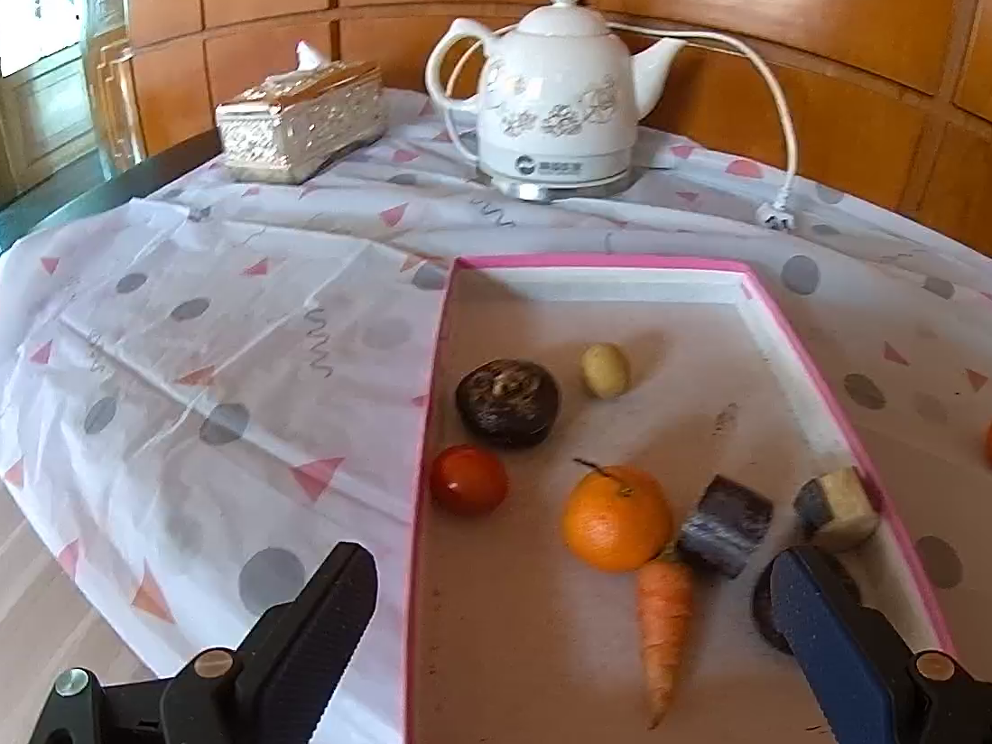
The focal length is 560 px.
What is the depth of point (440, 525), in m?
0.21
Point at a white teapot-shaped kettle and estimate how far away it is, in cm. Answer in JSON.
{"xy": [559, 104], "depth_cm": 41.0}
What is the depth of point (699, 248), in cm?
38.4
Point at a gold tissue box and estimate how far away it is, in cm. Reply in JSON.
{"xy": [283, 128], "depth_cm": 44.6}
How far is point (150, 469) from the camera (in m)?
0.22
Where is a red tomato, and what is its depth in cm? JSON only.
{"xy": [468, 479], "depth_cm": 20.8}
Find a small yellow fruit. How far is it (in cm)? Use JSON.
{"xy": [604, 365], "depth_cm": 26.7}
